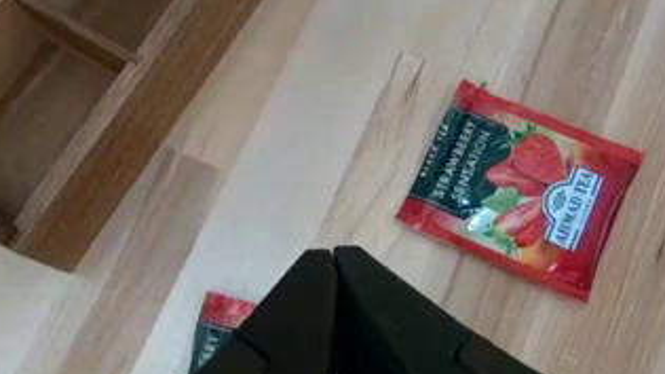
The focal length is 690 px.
Q1. how far away is the red strawberry sachet near (518, 189) from the camera in this shot
[1] 27 centimetres [2] 43 centimetres
A1. [1] 27 centimetres

Q2. how far away is point (535, 235) from the camera in this shot
[1] 52 centimetres [2] 27 centimetres [3] 14 centimetres [4] 101 centimetres
A2. [2] 27 centimetres

Q3. how far away is point (119, 144) from the camera in this shot
[1] 26 centimetres [2] 55 centimetres
A3. [1] 26 centimetres

